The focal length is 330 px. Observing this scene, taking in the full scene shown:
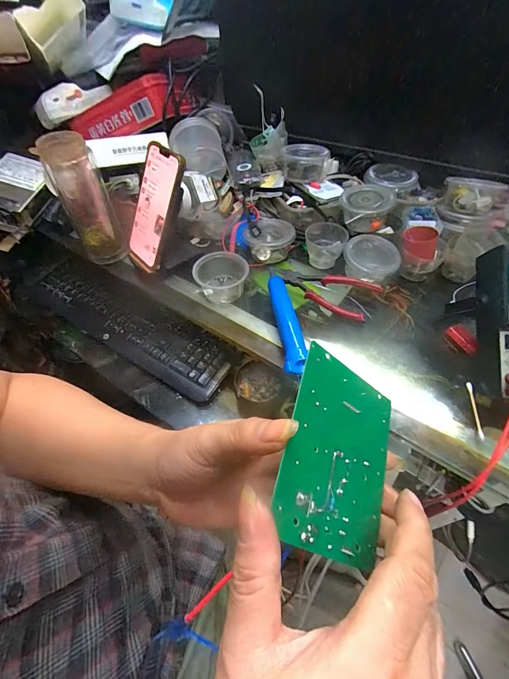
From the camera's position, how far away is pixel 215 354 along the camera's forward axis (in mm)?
543

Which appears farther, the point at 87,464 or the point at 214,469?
the point at 87,464

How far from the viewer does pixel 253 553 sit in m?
0.140

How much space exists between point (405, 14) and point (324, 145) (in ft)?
0.562

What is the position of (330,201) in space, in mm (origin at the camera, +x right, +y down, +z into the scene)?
(119, -216, 514)

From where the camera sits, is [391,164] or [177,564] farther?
[391,164]

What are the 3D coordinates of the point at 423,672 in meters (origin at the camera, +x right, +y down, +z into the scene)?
(0.068, 0.134, 0.132)

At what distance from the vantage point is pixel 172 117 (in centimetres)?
51.7

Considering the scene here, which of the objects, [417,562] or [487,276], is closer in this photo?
[417,562]

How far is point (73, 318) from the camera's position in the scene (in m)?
0.631

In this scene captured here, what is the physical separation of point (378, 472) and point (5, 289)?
2.379 ft

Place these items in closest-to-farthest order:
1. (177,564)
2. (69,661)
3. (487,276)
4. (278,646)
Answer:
(278,646), (69,661), (487,276), (177,564)

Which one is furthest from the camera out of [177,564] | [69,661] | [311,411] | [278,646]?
[177,564]

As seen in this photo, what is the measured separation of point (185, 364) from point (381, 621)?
44.3 cm

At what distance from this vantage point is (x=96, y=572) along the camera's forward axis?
0.288 m

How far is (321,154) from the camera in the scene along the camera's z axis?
0.531 m

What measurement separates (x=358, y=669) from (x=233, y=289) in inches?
15.74

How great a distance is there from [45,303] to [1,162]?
248 millimetres

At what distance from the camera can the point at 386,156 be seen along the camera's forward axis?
522 mm

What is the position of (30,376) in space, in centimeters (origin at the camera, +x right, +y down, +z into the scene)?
(-24.6, 4.0, 36.0)

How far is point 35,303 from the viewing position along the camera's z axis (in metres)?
0.651

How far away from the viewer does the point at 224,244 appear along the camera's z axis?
545 mm

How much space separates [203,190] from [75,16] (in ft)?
1.002
